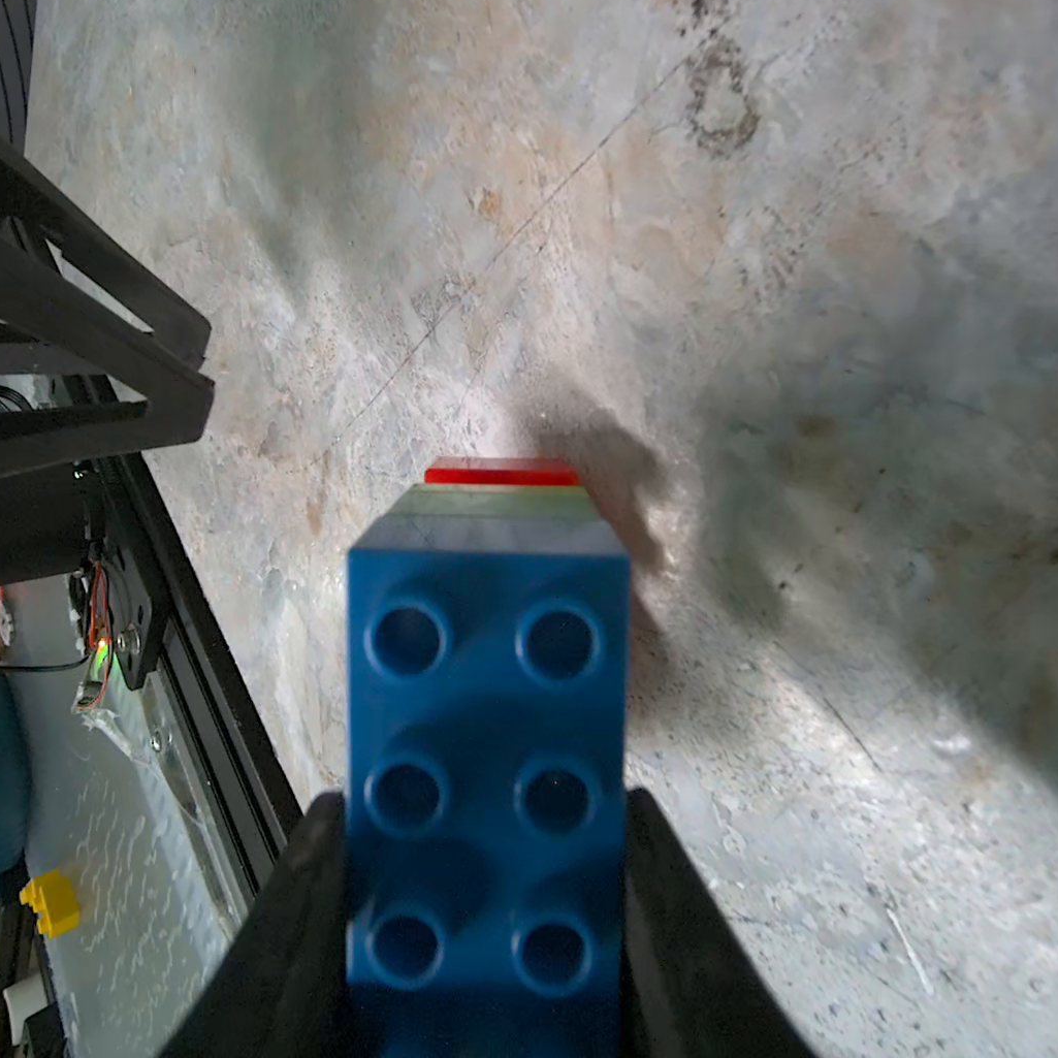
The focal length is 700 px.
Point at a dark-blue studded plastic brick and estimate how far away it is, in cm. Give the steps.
Location: (489, 578)
Edges: (350, 771), (621, 773)
Apparent size = √((621 - 350)² + (773 - 771)²) = 271 px
Actual size ≈ 3.1 cm
Depth = focal length · actual size / apparent size = 700 · 3.1 / 271 = 8.0 cm
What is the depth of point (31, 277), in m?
0.155
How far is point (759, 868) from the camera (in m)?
0.128
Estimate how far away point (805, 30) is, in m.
0.110
